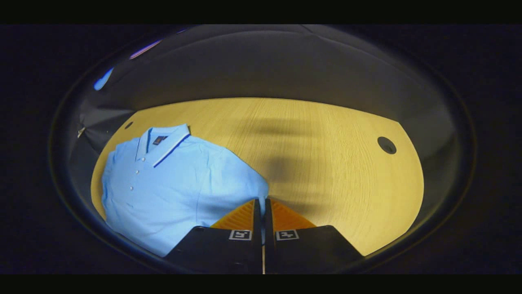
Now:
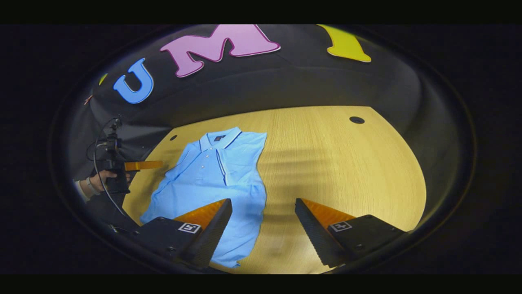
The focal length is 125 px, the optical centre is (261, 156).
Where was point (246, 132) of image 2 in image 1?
[195, 137]
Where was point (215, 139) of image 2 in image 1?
[155, 142]
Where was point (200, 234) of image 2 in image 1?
on the gripper
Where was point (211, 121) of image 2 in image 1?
[171, 106]
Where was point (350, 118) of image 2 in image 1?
[378, 139]
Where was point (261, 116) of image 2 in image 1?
[234, 105]
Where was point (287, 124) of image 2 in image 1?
[274, 131]
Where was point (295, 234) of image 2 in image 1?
out of view
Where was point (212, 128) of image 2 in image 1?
[166, 117]
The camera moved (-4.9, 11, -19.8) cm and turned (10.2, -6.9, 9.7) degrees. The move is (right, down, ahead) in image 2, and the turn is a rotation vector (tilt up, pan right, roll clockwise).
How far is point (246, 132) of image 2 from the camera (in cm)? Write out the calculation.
Same point in image 1: (195, 137)
Lens distortion: too large to triangulate
Depth ≈ 42.9 cm
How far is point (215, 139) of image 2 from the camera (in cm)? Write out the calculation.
Same point in image 1: (155, 142)
Lens distortion: too large to triangulate
Depth ≈ 43.3 cm
